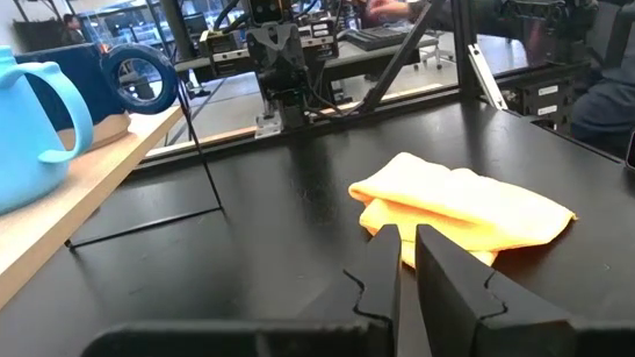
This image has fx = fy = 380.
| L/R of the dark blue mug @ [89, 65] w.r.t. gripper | Left |
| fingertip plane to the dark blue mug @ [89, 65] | 9.8 in |
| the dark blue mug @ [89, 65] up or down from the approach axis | Up |
